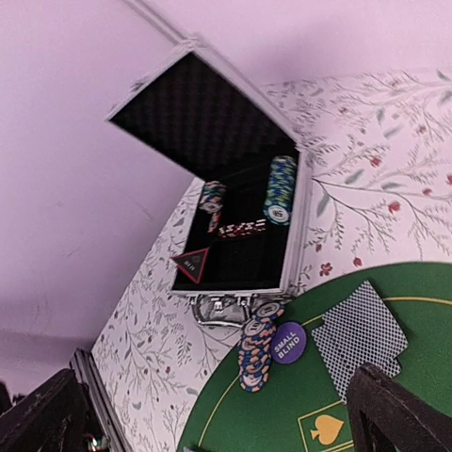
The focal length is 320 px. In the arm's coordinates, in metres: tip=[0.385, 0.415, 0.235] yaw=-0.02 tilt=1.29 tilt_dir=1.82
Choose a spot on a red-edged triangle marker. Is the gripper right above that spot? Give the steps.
Red-edged triangle marker: at (189, 263)
Spot straight below the gripper: (394, 411)
Gap right in the image ≈ -0.224 m
Gap up in the image ≈ 0.263 m
Image right, in the arm's axes = (cos(yaw), sin(yaw)) = (cos(-0.02), sin(-0.02)) = (1.000, -0.020)
Image up, in the arm's axes = (-sin(yaw), cos(yaw)) = (0.020, 1.000)
Move = gap right × image right + gap up × image up = -0.224 × (1.000, -0.020) + 0.263 × (0.020, 1.000) = (-0.219, 0.267) m
Target = tip + move = (0.385, 0.415) + (-0.219, 0.267) = (0.166, 0.682) m
Length of the move = √((-0.219)² + 0.267²) = 0.345 m
Lined up (within 0.02 m)? 0.345 ≥ 0.02, so no
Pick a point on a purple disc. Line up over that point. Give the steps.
Purple disc: at (288, 344)
Spot straight below the gripper: (394, 411)
Gap right in the image ≈ -0.093 m
Gap up in the image ≈ 0.099 m
Image right, in the arm's axes = (cos(yaw), sin(yaw)) = (cos(-0.02), sin(-0.02)) = (1.000, -0.020)
Image up, in the arm's axes = (-sin(yaw), cos(yaw)) = (0.020, 1.000)
Move = gap right × image right + gap up × image up = -0.093 × (1.000, -0.020) + 0.099 × (0.020, 1.000) = (-0.091, 0.101) m
Target = tip + move = (0.385, 0.415) + (-0.091, 0.101) = (0.294, 0.516) m
Length of the move = √((-0.091)² + 0.101²) = 0.136 m
Lined up to begin with (within 0.02 m)? 0.136 ≥ 0.02, so no
